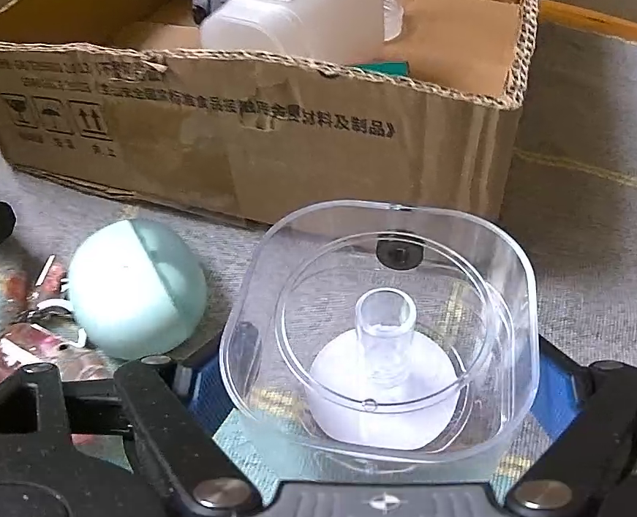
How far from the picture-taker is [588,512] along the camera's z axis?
54 millimetres

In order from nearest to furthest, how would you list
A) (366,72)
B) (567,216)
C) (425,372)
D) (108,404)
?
(108,404), (425,372), (366,72), (567,216)

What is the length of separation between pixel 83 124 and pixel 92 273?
0.214 feet

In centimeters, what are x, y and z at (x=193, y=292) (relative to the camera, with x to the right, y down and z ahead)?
(-4.4, 1.2, 18.8)

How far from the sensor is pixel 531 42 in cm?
17.1

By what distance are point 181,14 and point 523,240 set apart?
0.852ft

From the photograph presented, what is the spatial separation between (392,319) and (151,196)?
14.2 cm

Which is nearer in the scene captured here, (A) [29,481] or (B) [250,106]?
(A) [29,481]

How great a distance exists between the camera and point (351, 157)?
17.3 cm

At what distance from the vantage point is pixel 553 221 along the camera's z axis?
0.713 ft

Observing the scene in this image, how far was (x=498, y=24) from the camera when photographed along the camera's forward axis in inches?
12.17

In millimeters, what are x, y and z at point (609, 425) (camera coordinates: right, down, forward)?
(41, 25, 67)

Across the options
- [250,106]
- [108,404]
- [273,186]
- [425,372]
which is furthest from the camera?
[273,186]

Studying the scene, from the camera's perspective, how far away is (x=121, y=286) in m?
0.18

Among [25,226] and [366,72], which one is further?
[25,226]

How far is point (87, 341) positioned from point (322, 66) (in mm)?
132

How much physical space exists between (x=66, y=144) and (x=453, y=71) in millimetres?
198

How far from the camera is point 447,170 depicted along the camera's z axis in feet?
0.54

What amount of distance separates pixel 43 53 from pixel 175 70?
6.5 centimetres

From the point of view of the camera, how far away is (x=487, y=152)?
15.4cm

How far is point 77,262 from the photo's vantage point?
0.20 m

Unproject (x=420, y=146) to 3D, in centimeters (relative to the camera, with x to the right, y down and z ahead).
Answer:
(3.1, -3.4, 16.0)

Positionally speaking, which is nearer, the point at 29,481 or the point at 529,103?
the point at 29,481
